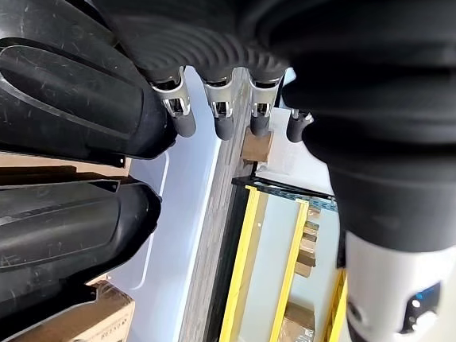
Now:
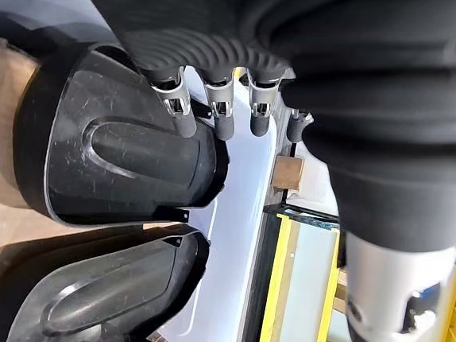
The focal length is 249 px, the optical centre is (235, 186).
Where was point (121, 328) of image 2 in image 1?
[57, 274]
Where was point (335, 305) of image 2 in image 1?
[297, 269]
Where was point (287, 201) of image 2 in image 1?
[257, 174]
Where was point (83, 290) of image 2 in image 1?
[4, 229]
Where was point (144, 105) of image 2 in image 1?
[65, 33]
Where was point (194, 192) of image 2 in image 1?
[140, 144]
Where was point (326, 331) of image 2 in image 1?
[288, 292]
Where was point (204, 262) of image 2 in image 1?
[155, 218]
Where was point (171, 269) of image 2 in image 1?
[116, 220]
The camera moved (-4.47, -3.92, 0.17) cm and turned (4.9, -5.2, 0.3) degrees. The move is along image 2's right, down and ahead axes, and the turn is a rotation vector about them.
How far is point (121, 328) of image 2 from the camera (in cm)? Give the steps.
Same point in image 1: (57, 274)
Lens distortion: small
Corrected for the turn = (57, 274) rotated by (-4.9, 5.2, -0.3) degrees = (84, 294)
Disparity in x = 84 - 121 = -37 px
Pixels from centre = 84 - 235 = -151 px
Depth = (focal length * move right - pixels from centre * move ahead) / disparity = (249 * (-4.47) - (-151) * 0.17) / (-37) = (-1113.03 - (-25.67)) / (-37) = -1087.36 / (-37) = 29.4 cm
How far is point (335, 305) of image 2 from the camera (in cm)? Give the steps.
Same point in image 1: (297, 269)
Lens distortion: small
Corrected for the turn = (297, 269) rotated by (-4.9, 5.2, -0.3) degrees = (325, 296)
Disparity in x = 325 - 335 = -10 px
Pixels from centre = 325 - 235 = 90 px
Depth = (focal length * move right - pixels from centre * move ahead) / disparity = (249 * (-4.47) - 90 * 0.17) / (-10) = (-1113.03 - 15.3) / (-10) = -1128.33 / (-10) = 112.8 cm
